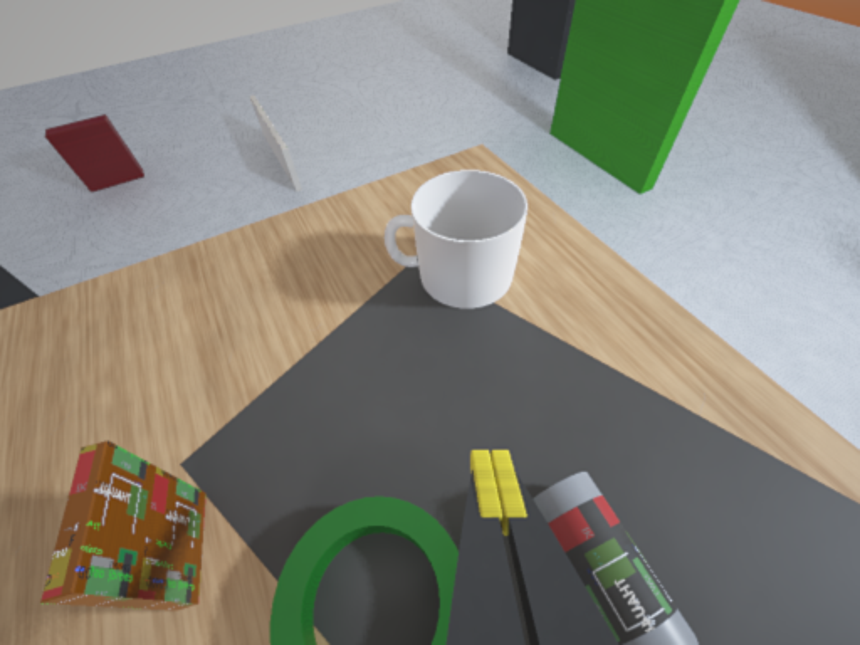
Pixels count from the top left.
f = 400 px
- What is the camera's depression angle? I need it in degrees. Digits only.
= 53
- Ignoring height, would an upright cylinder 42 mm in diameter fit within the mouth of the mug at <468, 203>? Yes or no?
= Yes.
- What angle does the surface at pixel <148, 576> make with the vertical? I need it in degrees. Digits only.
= 0
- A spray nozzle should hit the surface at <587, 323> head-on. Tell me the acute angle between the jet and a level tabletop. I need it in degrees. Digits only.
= 90
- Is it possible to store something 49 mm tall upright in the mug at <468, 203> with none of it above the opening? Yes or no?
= Yes.
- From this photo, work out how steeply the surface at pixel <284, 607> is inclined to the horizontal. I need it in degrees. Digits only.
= 0
